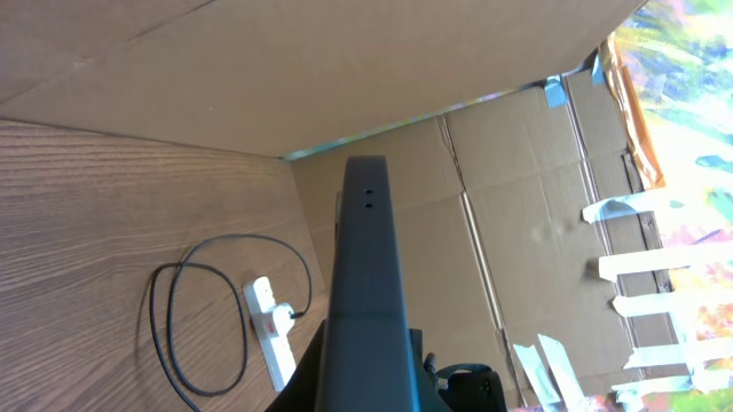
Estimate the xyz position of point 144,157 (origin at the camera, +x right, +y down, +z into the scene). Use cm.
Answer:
(-31.4, -7.0, 52.2)

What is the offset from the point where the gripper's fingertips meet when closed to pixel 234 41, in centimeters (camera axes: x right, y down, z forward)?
(-12.7, -19.3, 26.1)

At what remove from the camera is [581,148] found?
36.12 inches

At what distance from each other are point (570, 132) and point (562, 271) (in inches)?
13.90

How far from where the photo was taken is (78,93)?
1.167 ft

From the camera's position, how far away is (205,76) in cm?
40.6

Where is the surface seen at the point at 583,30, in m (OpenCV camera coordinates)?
(0.386, -0.315, 0.657)

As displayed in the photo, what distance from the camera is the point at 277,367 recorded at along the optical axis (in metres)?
0.67

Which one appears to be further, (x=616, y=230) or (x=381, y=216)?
(x=616, y=230)

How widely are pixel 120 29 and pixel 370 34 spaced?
252mm

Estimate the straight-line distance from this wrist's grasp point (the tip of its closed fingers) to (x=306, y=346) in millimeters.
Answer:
810

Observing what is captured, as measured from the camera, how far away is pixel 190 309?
0.53 meters

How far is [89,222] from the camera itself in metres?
0.41

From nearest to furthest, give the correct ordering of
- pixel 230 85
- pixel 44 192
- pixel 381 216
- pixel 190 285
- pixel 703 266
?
pixel 381 216
pixel 44 192
pixel 230 85
pixel 190 285
pixel 703 266

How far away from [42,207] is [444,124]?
0.83 meters

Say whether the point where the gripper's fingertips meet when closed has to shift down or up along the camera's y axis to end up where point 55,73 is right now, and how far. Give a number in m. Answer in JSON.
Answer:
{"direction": "up", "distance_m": 0.148}

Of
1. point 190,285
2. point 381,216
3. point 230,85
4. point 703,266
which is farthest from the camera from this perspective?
point 703,266

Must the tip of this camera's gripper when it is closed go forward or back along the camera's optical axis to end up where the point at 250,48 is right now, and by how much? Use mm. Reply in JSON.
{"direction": "forward", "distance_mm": 285}

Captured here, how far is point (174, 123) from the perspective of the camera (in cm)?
50.9

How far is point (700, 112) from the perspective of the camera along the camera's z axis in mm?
867

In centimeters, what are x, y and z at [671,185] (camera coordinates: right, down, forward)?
(73.3, -5.0, 88.7)

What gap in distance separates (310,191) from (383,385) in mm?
1009

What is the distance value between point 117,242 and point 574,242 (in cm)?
96.1

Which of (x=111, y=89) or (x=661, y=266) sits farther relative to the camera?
(x=661, y=266)

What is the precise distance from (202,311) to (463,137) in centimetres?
72.8

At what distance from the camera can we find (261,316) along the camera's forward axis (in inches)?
25.76

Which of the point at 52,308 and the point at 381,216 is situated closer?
the point at 381,216
